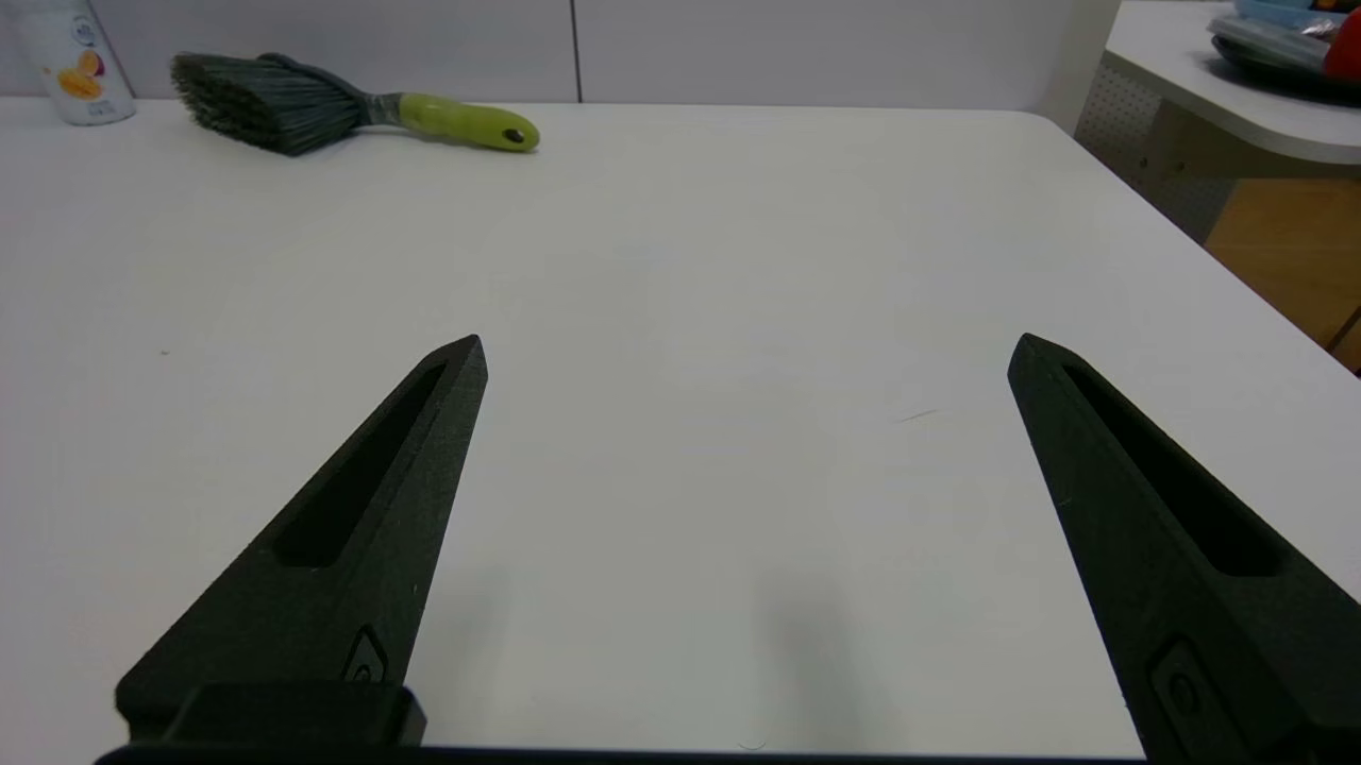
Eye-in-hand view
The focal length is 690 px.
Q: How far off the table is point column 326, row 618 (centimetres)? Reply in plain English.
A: Measured up from the table, point column 326, row 618 is at 13.3 centimetres.
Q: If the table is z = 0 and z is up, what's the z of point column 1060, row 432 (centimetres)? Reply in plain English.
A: Point column 1060, row 432 is 12.4 centimetres above the table.
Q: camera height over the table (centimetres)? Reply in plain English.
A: The camera is 19.3 centimetres above the table.
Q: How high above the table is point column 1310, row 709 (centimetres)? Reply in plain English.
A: Point column 1310, row 709 is 13.1 centimetres above the table.
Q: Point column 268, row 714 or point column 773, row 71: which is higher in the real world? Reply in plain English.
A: Of point column 268, row 714 and point column 773, row 71, point column 268, row 714 is higher.
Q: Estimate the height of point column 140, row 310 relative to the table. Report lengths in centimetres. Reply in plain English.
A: Relative to the table, the height of point column 140, row 310 is 0.0 centimetres.
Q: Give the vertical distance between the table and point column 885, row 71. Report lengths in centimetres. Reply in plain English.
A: Relative to the table, the height of point column 885, row 71 is 3.2 centimetres.
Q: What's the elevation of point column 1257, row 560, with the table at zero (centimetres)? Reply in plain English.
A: Measured up from the table, point column 1257, row 560 is at 13.1 centimetres.
